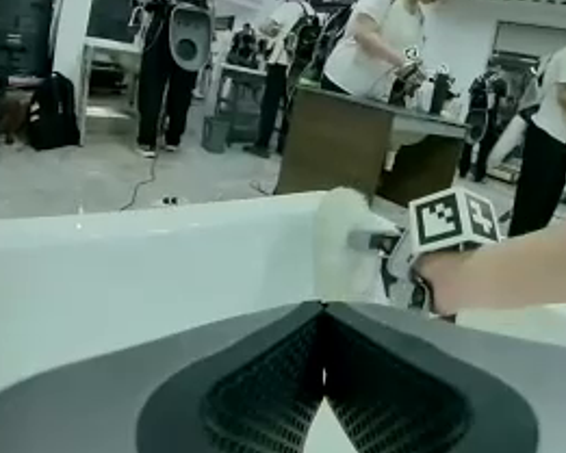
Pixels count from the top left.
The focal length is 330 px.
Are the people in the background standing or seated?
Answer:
The people in the background are standing.
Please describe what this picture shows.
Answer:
A gripper is in the foreground beside a white tub-like surface, where a hand holds a device bearing black-and-white square markers against a pale, fluffy object, while several people stand in the room behind.
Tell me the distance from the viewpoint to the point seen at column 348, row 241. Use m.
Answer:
It's about 0.45 meters away.
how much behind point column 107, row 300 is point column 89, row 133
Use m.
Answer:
Approximately 2.05 meters.
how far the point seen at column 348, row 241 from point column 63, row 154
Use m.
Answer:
It's about 2.18 meters.
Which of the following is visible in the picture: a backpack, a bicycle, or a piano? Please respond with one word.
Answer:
Backpack
